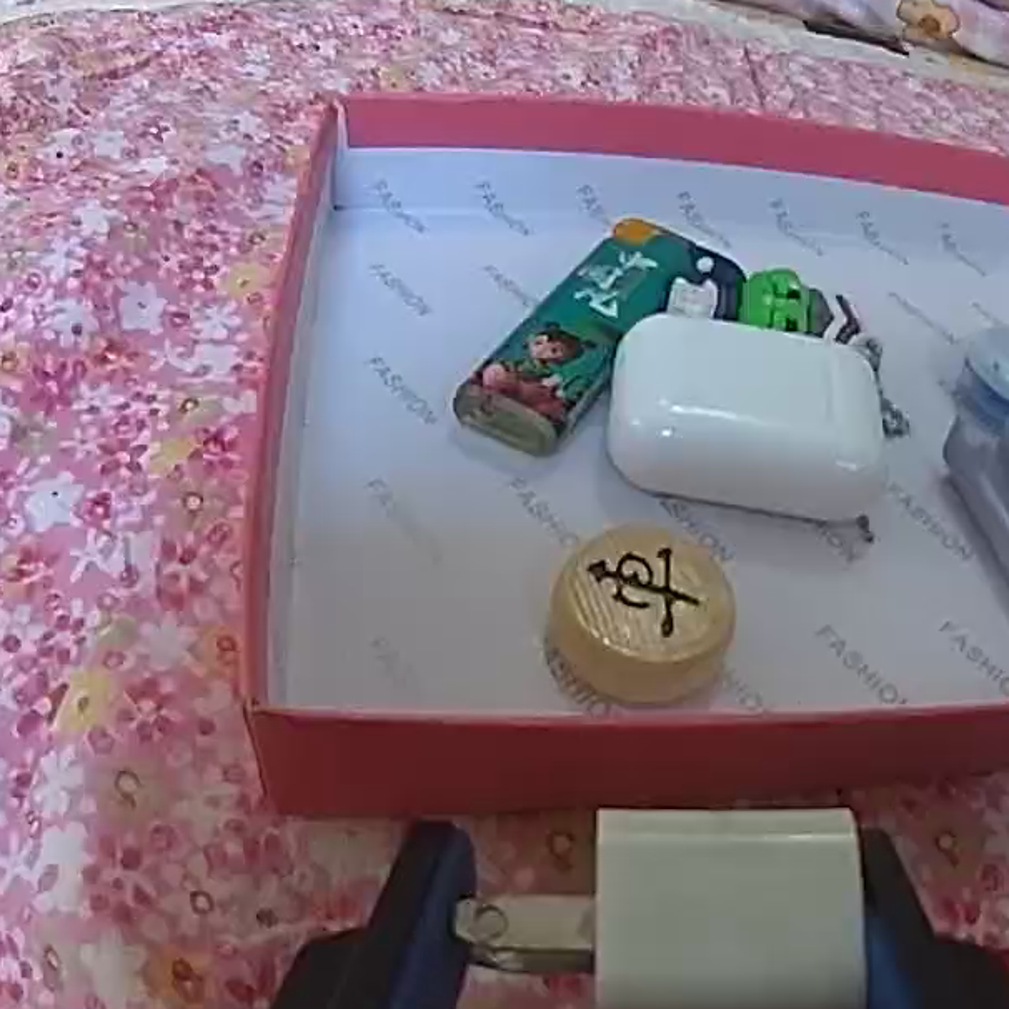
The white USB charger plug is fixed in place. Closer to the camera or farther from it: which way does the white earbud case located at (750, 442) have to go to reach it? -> Closer
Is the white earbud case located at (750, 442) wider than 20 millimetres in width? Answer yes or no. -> Yes
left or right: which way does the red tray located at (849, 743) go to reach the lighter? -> Left
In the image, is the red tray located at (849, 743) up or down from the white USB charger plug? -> Up
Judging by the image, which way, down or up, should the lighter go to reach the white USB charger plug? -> Down
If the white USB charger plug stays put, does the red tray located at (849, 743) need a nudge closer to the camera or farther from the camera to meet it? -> Closer
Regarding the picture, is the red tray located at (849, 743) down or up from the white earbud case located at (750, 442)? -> Down
